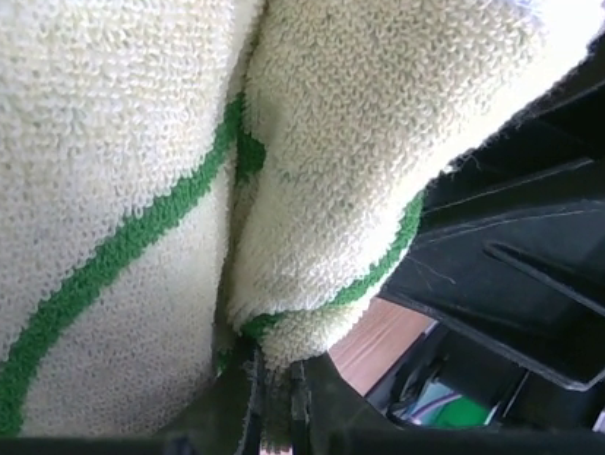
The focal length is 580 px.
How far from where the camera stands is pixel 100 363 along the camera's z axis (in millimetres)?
107

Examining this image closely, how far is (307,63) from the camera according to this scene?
0.100 metres

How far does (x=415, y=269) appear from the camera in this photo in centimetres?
14.8

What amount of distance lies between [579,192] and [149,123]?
9.9cm

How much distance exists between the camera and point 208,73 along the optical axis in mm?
96

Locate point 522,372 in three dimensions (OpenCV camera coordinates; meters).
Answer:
(0.183, 0.121, 0.473)

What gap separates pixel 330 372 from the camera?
0.106 m

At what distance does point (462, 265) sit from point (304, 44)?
77 millimetres

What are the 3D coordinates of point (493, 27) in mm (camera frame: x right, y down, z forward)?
(28, -29, 87)

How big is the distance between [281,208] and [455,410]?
45.2 centimetres

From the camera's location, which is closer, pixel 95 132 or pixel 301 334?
pixel 95 132

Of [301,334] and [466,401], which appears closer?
[301,334]

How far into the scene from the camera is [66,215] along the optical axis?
0.087 metres

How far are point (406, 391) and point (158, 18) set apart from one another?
1.395ft

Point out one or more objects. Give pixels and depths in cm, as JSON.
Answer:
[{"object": "towel", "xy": [119, 174], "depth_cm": 9.0}]

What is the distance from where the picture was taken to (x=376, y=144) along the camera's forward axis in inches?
3.93

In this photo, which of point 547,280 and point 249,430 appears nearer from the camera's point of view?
point 249,430

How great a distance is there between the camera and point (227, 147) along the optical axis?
108 mm
